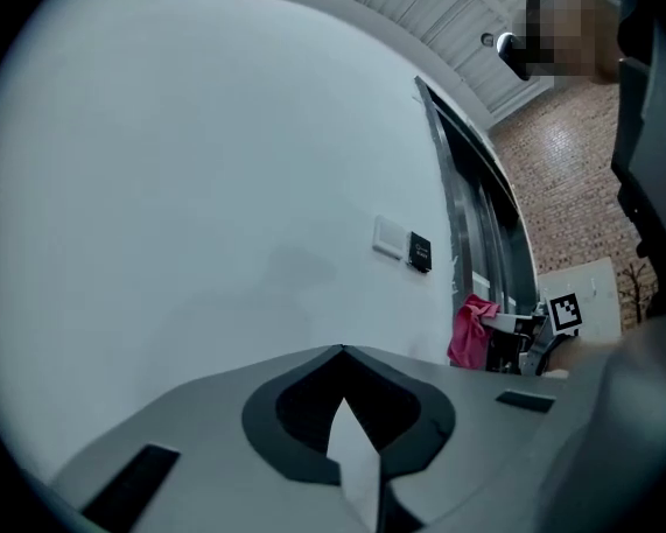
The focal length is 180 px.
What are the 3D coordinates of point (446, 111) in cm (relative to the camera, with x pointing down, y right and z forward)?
(-154.1, 111.2, 116.4)

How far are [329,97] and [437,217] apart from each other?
1.714ft

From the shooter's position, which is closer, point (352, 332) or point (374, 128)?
point (352, 332)

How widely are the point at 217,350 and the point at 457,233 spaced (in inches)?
25.84

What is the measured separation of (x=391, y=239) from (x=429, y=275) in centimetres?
15.6

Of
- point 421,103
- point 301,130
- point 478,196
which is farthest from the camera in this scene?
point 478,196

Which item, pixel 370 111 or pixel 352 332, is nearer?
pixel 352 332

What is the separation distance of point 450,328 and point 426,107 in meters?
1.321

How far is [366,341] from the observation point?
30.5cm

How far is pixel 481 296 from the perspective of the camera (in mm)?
896

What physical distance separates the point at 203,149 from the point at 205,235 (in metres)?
0.167

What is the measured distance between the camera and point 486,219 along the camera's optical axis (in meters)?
1.107

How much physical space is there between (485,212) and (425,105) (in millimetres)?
982

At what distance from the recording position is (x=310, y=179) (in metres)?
0.323

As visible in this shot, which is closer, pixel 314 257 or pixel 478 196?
pixel 314 257

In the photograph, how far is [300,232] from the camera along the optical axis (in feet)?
0.962

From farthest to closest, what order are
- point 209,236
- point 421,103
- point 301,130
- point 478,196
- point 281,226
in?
point 478,196, point 421,103, point 301,130, point 281,226, point 209,236

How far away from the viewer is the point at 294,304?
0.266 metres

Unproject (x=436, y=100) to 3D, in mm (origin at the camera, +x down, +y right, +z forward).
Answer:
(-1598, 985, 1108)

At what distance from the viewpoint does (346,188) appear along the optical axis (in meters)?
0.357

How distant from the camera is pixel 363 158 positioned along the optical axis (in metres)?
0.403

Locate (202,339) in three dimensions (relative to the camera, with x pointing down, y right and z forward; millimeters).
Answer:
(100, -174, 201)

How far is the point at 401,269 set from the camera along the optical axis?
379mm
